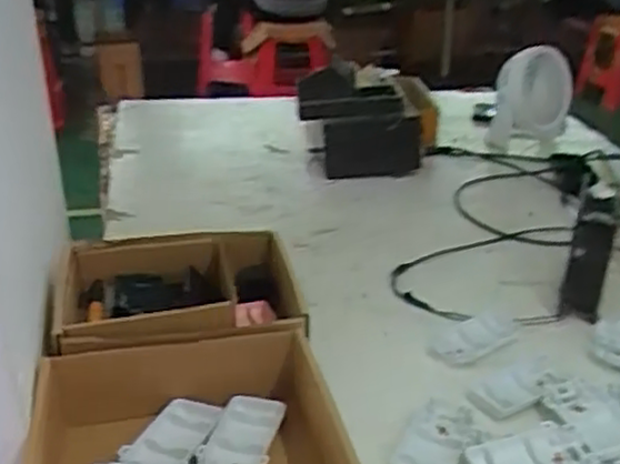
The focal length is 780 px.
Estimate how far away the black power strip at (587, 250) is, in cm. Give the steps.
Opposite edges: (606, 197), (579, 317)
Physical size ≈ 12.4 cm
Size in pixels = √((606 − 579)² + (317 − 197)²) = 123 px
Depth = focal length × physical size / size in pixels = 780 × 12.4 / 123 = 78.6 cm
